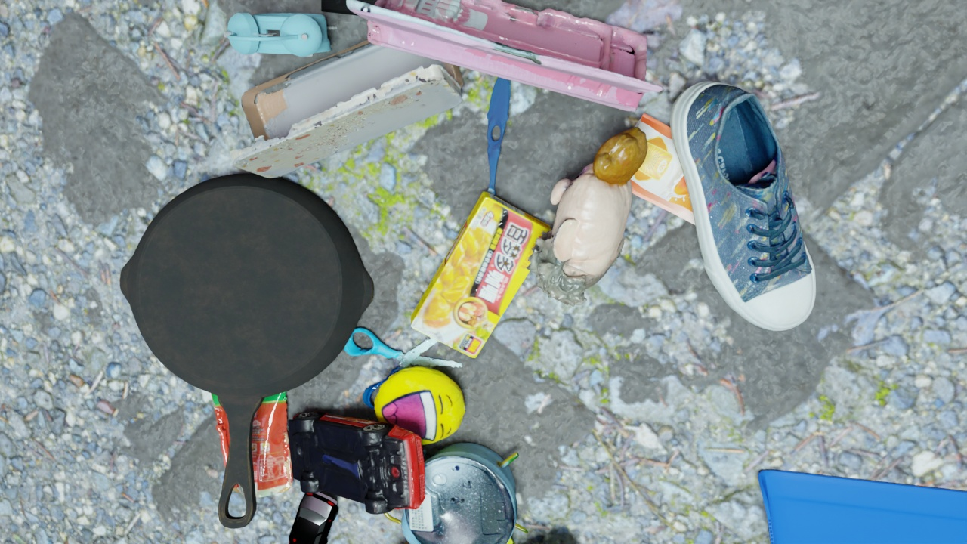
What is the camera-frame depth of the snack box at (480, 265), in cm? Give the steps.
Edges: (518, 209), (441, 343)
Real size across the line of sight ≈ 15.1 cm
Apparent size = sqrt((518 - 441)^2 + (343 - 209)^2) = 155 px
Focal length ≈ 690 px
Depth = focal length * real size / apparent size = 690 * 15.1 / 155 = 67.2 cm
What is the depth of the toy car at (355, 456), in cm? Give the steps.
Edges: (291, 454), (425, 475)
Real size across the line of sight ≈ 13.9 cm
Apparent size = sqrt((425 - 291)^2 + (475 - 454)^2) = 136 px
Depth = focal length * real size / apparent size = 690 * 13.9 / 136 = 70.5 cm
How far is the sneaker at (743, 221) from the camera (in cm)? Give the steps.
Edges: (707, 82), (776, 330)
Real size across the line of sight ≈ 21.8 cm
Apparent size = sqrt((776 - 707)^2 + (330 - 82)^2) = 257 px
Depth = focal length * real size / apparent size = 690 * 21.8 / 257 = 58.5 cm
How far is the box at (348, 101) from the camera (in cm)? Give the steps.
Edges: (234, 156), (459, 68)
Real size across the line of sight ≈ 22.8 cm
Apparent size = sqrt((459 - 234)^2 + (156 - 68)^2) = 242 px
Depth = focal length * real size / apparent size = 690 * 22.8 / 242 = 65.0 cm
